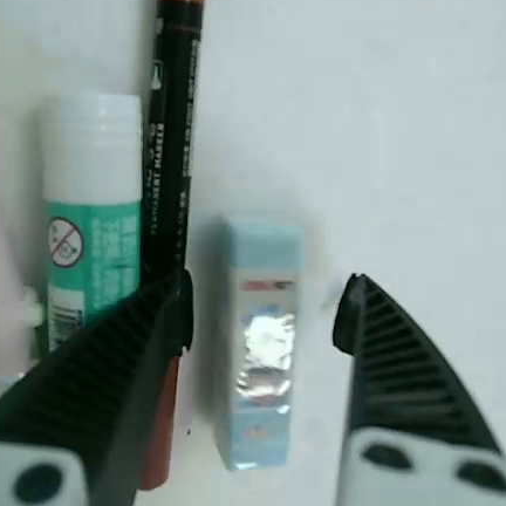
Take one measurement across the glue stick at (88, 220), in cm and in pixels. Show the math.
Physical size ≈ 2.1 cm
Opposite edges: (48, 220), (138, 220)
Size in pixels = 138 - 48 = 90 px
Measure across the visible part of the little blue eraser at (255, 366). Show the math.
Physical size ≈ 7.0 cm
Opposite edges: (249, 467), (264, 221)
Size in pixels = sqrt((264 - 249)^2 + (467 - 221)^2) = 246 px
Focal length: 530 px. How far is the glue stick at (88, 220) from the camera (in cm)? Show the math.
Distance from the camera = focal length * physical size / size in pixels = 530 * 2.1 / 90 = 12.4 cm
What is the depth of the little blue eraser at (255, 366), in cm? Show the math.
Distance from the camera = focal length * physical size / size in pixels = 530 * 7.0 / 246 = 15.1 cm
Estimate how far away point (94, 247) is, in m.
0.126
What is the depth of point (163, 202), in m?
0.139
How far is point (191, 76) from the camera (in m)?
0.135
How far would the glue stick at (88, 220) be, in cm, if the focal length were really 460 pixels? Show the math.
Distance from the camera = focal length * physical size / size in pixels = 460 * 2.1 / 90 = 10.7 cm
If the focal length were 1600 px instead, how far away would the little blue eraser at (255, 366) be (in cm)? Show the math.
Distance from the camera = focal length * physical size / size in pixels = 1600 * 7.0 / 246 = 45.5 cm
